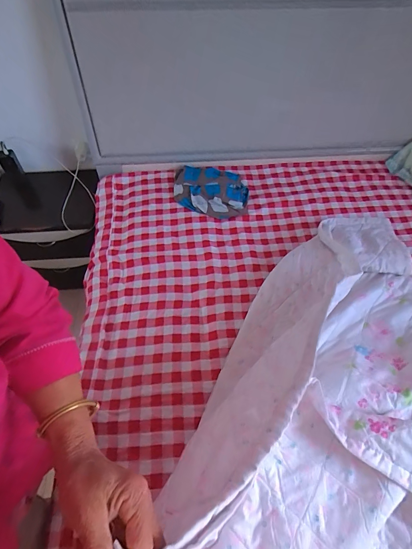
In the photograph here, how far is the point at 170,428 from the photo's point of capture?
2.295ft

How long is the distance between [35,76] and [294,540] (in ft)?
4.464

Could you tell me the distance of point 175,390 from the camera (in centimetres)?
74.0

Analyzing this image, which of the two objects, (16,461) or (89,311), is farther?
(89,311)

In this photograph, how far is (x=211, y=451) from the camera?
0.412 m

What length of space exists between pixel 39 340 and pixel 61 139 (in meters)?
1.020

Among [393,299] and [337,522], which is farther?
[393,299]

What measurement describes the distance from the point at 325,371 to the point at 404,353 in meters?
0.209

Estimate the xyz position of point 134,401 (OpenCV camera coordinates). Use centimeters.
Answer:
(-16.5, 29.3, 72.9)

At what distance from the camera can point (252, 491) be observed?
550 mm

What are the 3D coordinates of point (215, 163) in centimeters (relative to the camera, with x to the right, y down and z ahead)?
(3.5, -42.0, 119.2)

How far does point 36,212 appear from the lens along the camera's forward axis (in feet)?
4.120

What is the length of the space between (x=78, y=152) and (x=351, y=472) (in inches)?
49.20

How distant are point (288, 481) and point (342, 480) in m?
0.098

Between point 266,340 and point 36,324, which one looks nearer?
point 36,324

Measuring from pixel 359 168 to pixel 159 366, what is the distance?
3.305 feet

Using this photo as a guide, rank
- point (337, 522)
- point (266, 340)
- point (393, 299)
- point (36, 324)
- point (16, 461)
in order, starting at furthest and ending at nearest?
point (393, 299) → point (266, 340) → point (337, 522) → point (16, 461) → point (36, 324)

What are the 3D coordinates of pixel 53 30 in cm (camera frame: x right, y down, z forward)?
(-43.8, -70.1, 90.1)

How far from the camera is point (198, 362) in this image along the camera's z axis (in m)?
0.778

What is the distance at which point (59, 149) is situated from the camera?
45.64 inches

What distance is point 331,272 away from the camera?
0.857 metres

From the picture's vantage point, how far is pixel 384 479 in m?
0.563

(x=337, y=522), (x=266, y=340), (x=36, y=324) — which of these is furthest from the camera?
(x=266, y=340)
